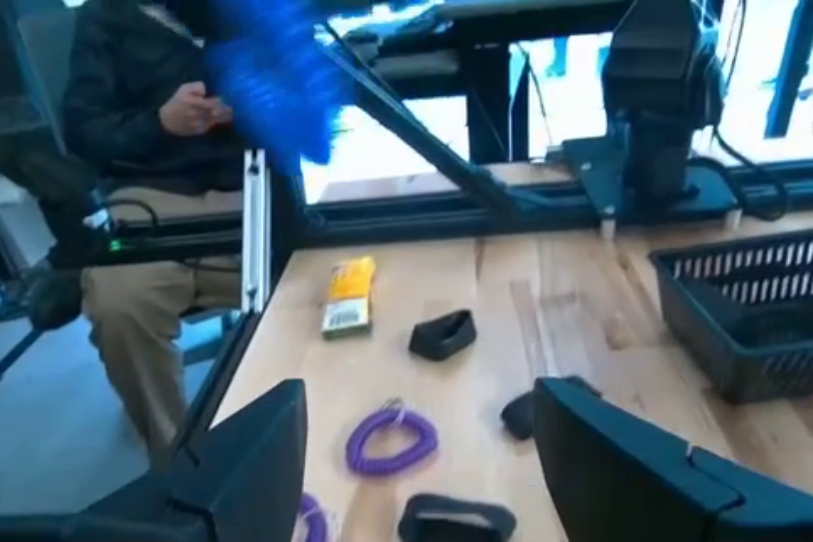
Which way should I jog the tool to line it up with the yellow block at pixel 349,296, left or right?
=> left
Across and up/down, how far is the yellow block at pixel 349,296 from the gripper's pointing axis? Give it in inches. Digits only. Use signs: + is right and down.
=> -1.4, 3.9
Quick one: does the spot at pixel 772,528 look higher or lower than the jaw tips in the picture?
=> lower
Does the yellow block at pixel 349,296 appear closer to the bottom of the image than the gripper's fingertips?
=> no
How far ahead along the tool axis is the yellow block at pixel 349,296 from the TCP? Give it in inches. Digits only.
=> 13.0
